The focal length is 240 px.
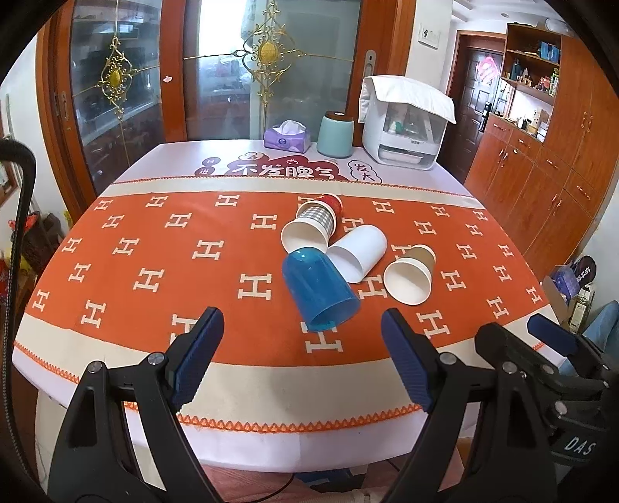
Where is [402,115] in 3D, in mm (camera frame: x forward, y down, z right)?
(613, -396, 305)

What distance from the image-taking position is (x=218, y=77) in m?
0.636

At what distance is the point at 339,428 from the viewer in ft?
0.643

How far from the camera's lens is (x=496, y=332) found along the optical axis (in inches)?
3.22

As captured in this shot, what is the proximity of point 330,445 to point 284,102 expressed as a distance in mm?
913

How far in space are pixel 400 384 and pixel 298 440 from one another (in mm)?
137

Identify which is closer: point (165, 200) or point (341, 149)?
point (165, 200)

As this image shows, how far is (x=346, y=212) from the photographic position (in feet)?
1.581

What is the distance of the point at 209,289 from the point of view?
315 millimetres

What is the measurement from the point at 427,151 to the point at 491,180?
164.5 cm

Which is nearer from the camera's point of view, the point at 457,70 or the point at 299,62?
the point at 299,62

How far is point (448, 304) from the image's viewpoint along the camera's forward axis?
1.075 ft

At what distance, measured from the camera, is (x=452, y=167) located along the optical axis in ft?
8.819

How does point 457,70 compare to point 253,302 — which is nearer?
point 253,302

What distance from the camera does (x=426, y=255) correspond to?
32.9 cm

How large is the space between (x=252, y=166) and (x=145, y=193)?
0.290 meters

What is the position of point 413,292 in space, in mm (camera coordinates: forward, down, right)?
(322, 73, 164)

